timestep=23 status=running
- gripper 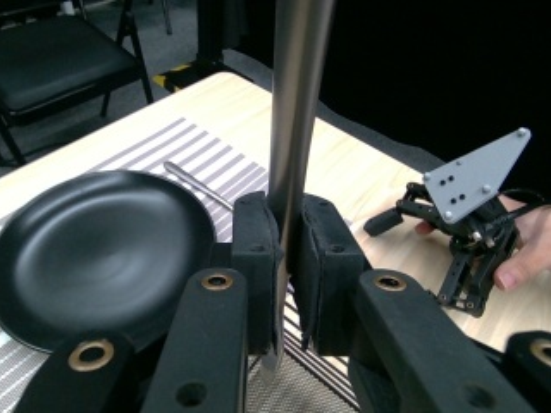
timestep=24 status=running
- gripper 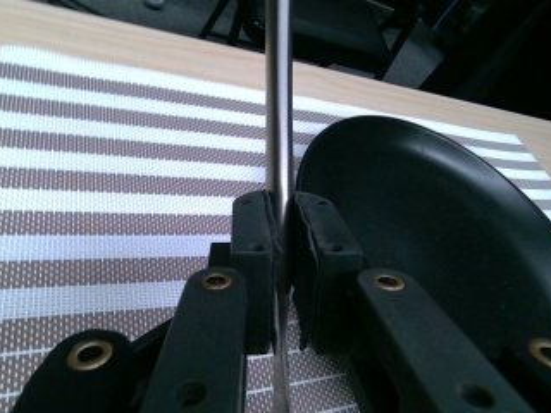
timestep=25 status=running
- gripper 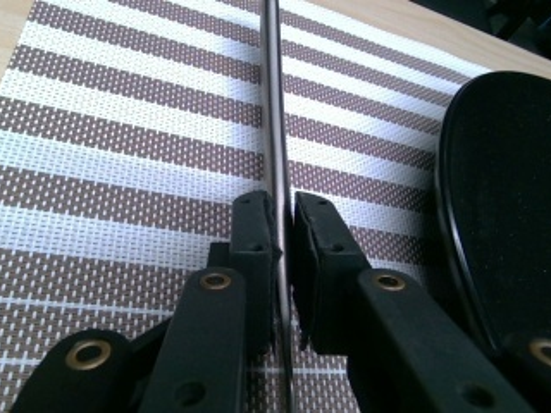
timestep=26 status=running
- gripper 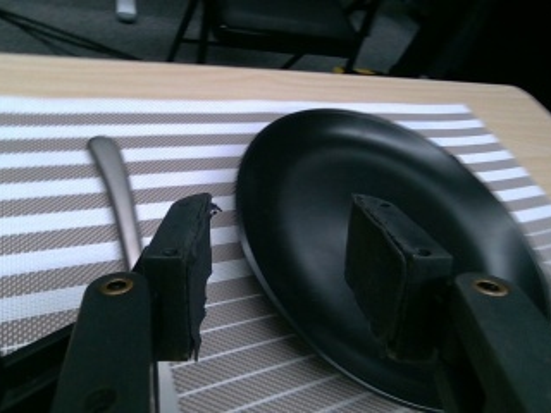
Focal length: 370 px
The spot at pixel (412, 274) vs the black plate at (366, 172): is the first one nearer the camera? yes
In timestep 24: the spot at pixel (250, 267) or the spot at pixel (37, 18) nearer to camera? the spot at pixel (250, 267)
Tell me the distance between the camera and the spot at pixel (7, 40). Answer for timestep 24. 18.9cm
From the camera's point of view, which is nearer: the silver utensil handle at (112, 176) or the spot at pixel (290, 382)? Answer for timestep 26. the spot at pixel (290, 382)
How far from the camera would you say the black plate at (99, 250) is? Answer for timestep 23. 35.7cm
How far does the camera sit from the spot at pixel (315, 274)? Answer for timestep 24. 8.0cm
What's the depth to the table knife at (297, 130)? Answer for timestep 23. 7.6cm
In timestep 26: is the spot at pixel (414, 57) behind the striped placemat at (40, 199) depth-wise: yes
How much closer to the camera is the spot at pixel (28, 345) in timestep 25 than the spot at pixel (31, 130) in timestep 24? 8.9cm
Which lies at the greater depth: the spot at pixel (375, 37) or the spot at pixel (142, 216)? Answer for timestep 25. the spot at pixel (375, 37)
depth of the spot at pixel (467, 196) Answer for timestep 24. 26.4cm
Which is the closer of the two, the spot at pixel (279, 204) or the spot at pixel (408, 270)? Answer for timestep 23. the spot at pixel (279, 204)
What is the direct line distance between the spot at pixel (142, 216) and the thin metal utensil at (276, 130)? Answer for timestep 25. 4.4cm
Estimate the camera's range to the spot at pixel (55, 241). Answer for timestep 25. 8.8cm
